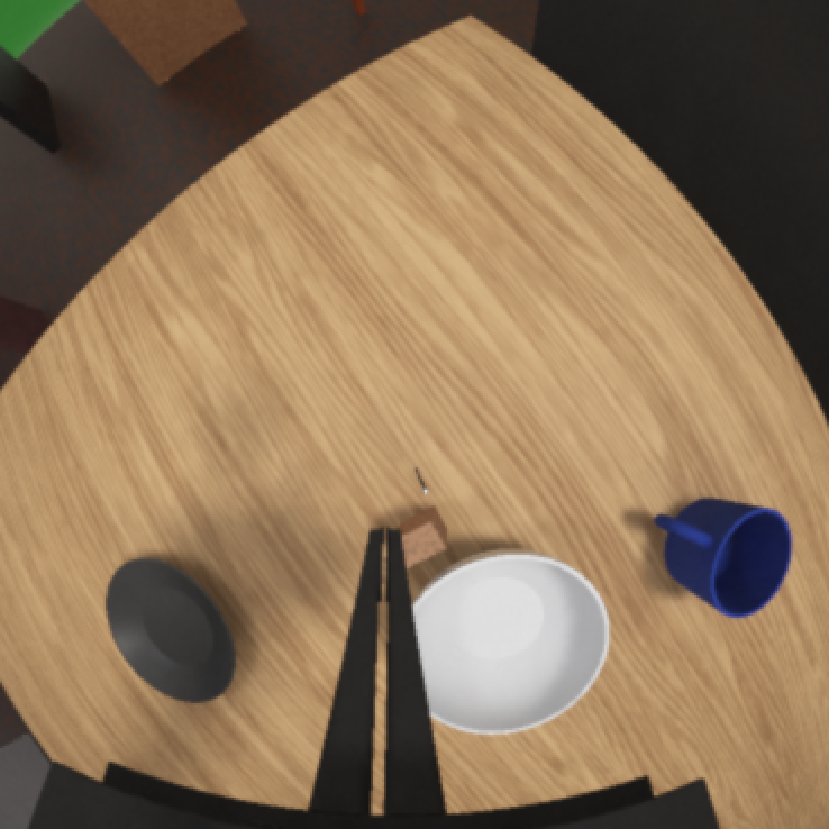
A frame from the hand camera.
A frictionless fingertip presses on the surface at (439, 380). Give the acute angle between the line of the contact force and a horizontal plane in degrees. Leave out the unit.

90

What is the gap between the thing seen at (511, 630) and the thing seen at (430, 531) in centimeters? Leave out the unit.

1.6

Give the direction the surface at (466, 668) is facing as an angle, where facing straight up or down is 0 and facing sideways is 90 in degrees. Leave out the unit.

39

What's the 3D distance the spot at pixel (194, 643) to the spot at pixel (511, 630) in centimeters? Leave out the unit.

28.7

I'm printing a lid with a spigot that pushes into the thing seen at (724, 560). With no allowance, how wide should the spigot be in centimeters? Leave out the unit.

7.5

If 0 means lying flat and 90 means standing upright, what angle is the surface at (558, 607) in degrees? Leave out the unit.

40

